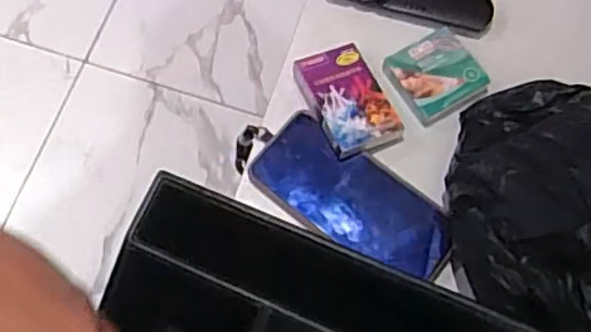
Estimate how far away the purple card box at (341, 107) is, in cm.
58.2
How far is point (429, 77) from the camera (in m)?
0.58
